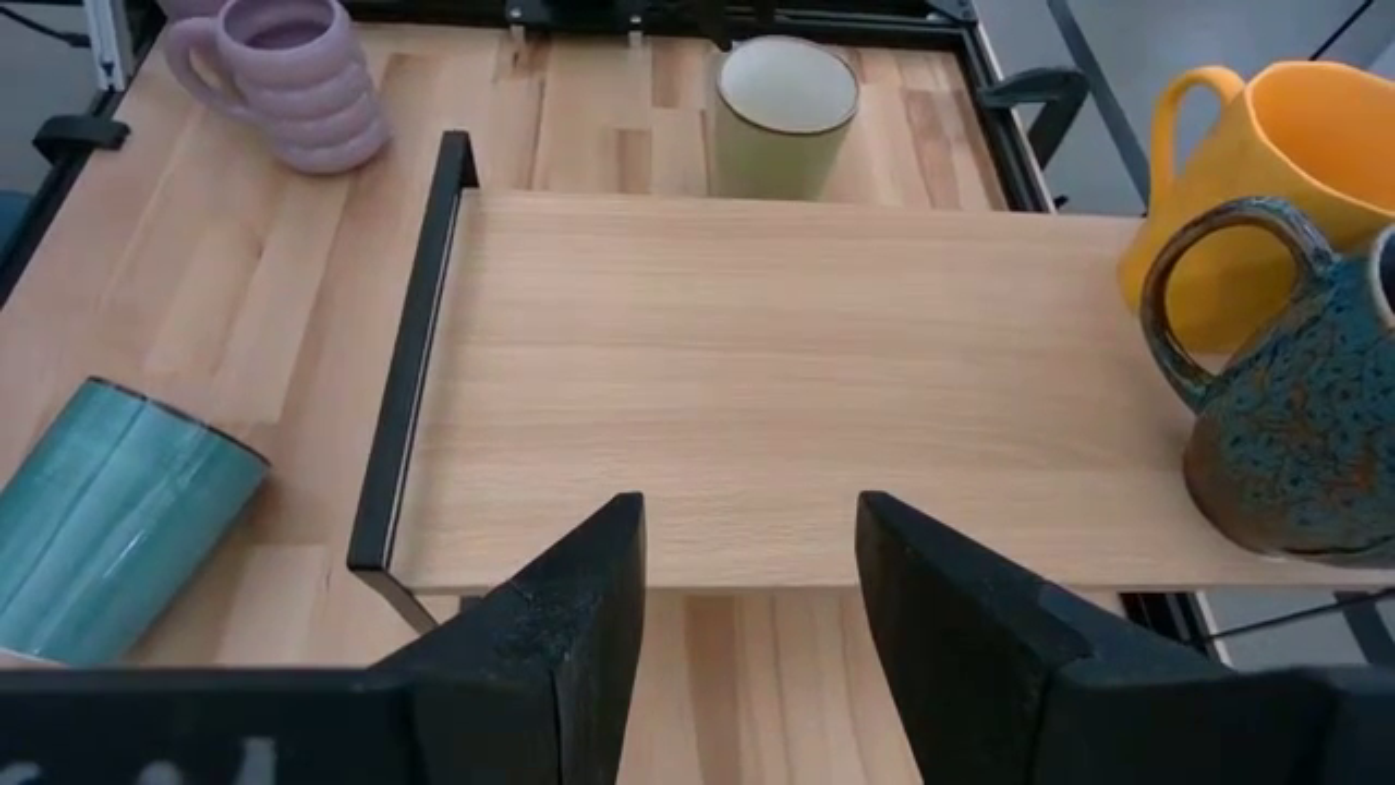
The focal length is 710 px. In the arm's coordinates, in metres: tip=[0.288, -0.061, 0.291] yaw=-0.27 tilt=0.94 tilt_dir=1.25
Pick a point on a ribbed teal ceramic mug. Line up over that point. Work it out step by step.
Ribbed teal ceramic mug: pixel (127, 491)
Spot straight below the gripper: (668, 752)
Gap right in the image ≈ -0.256 m
Gap up in the image ≈ 0.094 m
Image right, in the arm's axes = (cos(yaw), sin(yaw)) = (cos(-0.27), sin(-0.27)) = (0.964, -0.267)
Image up, in the arm's axes = (-sin(yaw), cos(yaw)) = (0.267, 0.964)
Move = gap right * image right + gap up * image up = -0.256 * (0.964, -0.267) + 0.094 * (0.267, 0.964) = (-0.222, 0.159) m
New position = tip + move = (0.288, -0.061) + (-0.222, 0.159) = (0.066, 0.098) m
Distance to move = sqrt((-0.222)^2 + 0.159^2) = 0.273 m
Lined up before the move (within 0.02 m)? 0.273 >= 0.02, so no
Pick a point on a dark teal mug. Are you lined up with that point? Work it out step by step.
Dark teal mug: pixel (1291, 445)
Spot straight below the gripper: (668, 752)
Gap right in the image ≈ 0.198 m
Gap up in the image ≈ 0.072 m
Image right, in the arm's axes = (cos(yaw), sin(yaw)) = (cos(-0.27), sin(-0.27)) = (0.964, -0.267)
Image up, in the arm's axes = (-sin(yaw), cos(yaw)) = (0.267, 0.964)
Move = gap right * image right + gap up * image up = 0.198 * (0.964, -0.267) + 0.072 * (0.267, 0.964) = (0.210, 0.017) m
New position = tip + move = (0.288, -0.061) + (0.210, 0.017) = (0.498, -0.044) m
Distance to move = sqrt(0.210^2 + 0.017^2) = 0.211 m
Lined up (within 0.02 m)? 0.211 >= 0.02, so no
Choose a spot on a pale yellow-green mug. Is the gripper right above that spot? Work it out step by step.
Pale yellow-green mug: pixel (787, 83)
Spot straight below the gripper: (668, 752)
Gap right in the image ≈ 0.057 m
Gap up in the image ≈ 0.352 m
Image right, in the arm's axes = (cos(yaw), sin(yaw)) = (cos(-0.27), sin(-0.27)) = (0.964, -0.267)
Image up, in the arm's axes = (-sin(yaw), cos(yaw)) = (0.267, 0.964)
Move = gap right * image right + gap up * image up = 0.057 * (0.964, -0.267) + 0.352 * (0.267, 0.964) = (0.149, 0.324) m
New position = tip + move = (0.288, -0.061) + (0.149, 0.324) = (0.437, 0.263) m
Distance to move = sqrt(0.149^2 + 0.324^2) = 0.357 m
Lined up (within 0.02 m)? 0.357 >= 0.02, so no
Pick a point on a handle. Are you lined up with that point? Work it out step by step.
Handle: pixel (1256, 210)
Spot straight below the gripper: (668, 752)
Gap right in the image ≈ 0.185 m
Gap up in the image ≈ 0.140 m
Image right, in the arm's axes = (cos(yaw), sin(yaw)) = (cos(-0.27), sin(-0.27)) = (0.964, -0.267)
Image up, in the arm's axes = (-sin(yaw), cos(yaw)) = (0.267, 0.964)
Move = gap right * image right + gap up * image up = 0.185 * (0.964, -0.267) + 0.140 * (0.267, 0.964) = (0.216, 0.086) m
New position = tip + move = (0.288, -0.061) + (0.216, 0.086) = (0.504, 0.025) m
Distance to move = sqrt(0.216^2 + 0.086^2) = 0.232 m
Lined up (within 0.02 m)? 0.232 >= 0.02, so no
